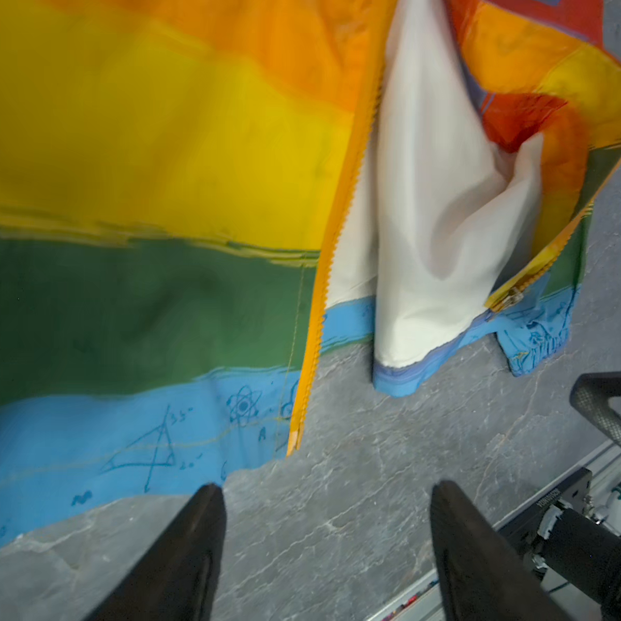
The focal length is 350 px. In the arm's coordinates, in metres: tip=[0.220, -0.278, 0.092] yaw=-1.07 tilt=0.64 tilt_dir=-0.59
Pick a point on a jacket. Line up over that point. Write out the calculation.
Jacket: pixel (61, 269)
Going straight down, the gripper lands at: (222, 399)
Gap right in the picture ≈ -0.052 m
Gap up in the picture ≈ 0.058 m
Picture right, in the arm's axes = (cos(yaw), sin(yaw)) = (cos(-1.07), sin(-1.07)) = (0.480, -0.877)
Picture up, in the arm's axes = (-sin(yaw), cos(yaw)) = (0.877, 0.480)
Move = gap right × picture right + gap up × picture up = -0.052 × (0.480, -0.877) + 0.058 × (0.877, 0.480) = (0.026, 0.073) m
Target = tip + move = (0.220, -0.278) + (0.026, 0.073) = (0.246, -0.205) m
Distance to move = √(0.026² + 0.073²) = 0.077 m
Lined up already (within 0.02 m)? 0.077 ≥ 0.02, so no
